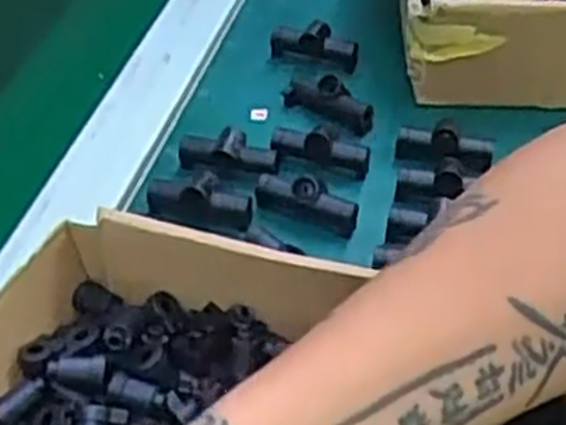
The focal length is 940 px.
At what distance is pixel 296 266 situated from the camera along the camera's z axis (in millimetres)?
340

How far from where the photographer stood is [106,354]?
344 mm

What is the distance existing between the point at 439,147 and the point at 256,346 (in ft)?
0.540

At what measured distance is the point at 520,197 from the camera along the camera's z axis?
0.284 metres

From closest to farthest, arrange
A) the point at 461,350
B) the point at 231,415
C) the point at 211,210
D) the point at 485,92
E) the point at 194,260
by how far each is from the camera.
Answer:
1. the point at 231,415
2. the point at 461,350
3. the point at 194,260
4. the point at 211,210
5. the point at 485,92

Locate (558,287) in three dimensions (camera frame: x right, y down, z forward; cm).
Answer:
(8.0, 2.2, 26.9)

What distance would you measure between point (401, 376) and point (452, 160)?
228 millimetres

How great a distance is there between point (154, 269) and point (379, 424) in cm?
14.6

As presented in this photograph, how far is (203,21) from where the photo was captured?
0.567 m

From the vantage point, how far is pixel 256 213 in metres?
0.448

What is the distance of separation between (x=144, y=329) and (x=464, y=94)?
0.233m

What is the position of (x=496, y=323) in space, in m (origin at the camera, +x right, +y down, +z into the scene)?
(0.060, 0.031, 0.261)

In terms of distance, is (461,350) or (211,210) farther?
(211,210)

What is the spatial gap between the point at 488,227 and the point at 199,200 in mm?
196

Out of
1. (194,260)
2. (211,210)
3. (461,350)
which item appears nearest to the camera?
(461,350)

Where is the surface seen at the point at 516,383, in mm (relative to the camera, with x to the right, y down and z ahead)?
(67, 49, 266)

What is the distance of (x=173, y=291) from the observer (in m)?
0.368

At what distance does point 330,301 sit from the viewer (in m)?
0.345

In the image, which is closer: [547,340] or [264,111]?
[547,340]

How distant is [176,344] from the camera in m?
0.359

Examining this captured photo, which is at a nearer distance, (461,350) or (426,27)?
(461,350)

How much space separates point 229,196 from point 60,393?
5.42 inches

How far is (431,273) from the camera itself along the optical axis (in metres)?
0.268
